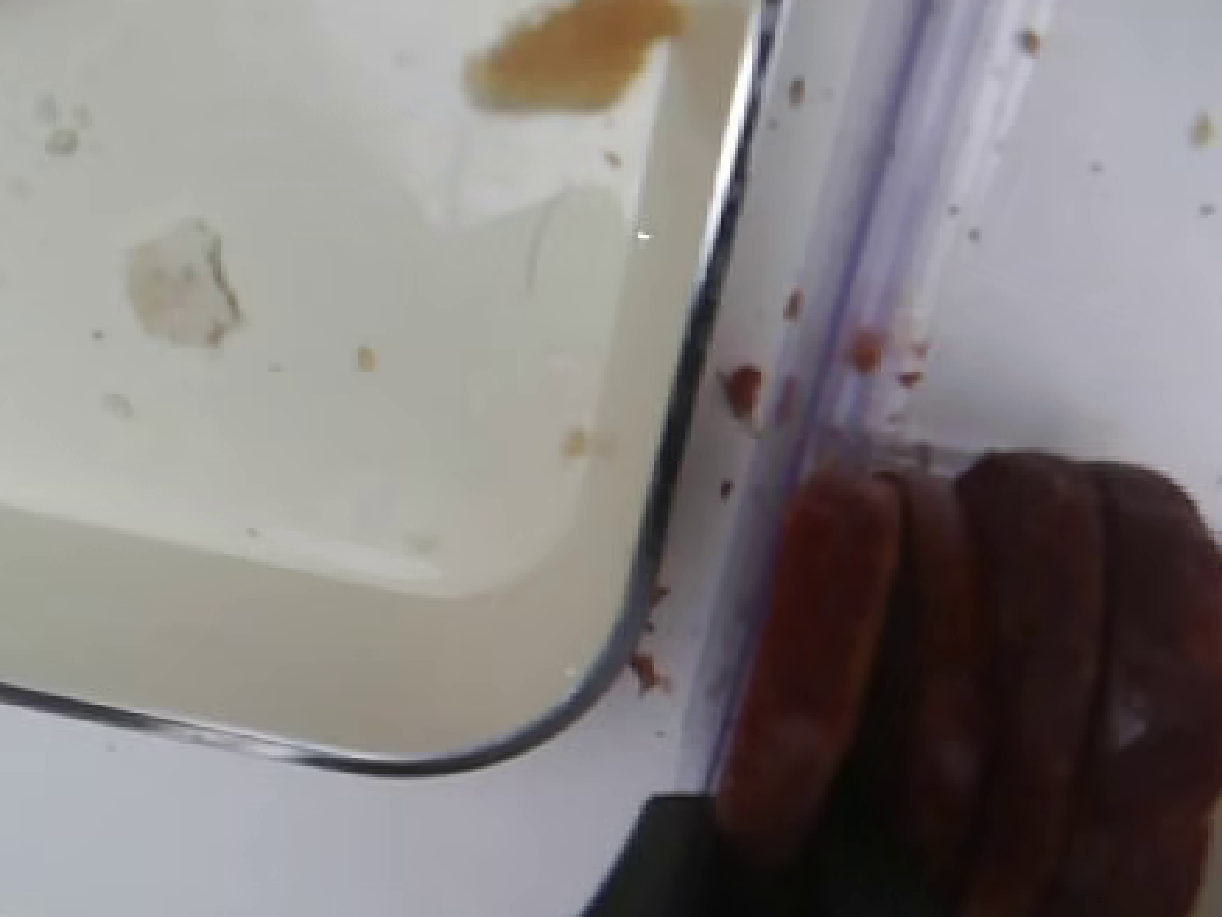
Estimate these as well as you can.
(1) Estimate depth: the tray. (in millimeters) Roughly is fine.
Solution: 160 millimetres
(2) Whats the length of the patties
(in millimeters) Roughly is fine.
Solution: 34 millimetres
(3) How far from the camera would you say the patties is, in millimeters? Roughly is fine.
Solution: 108 millimetres
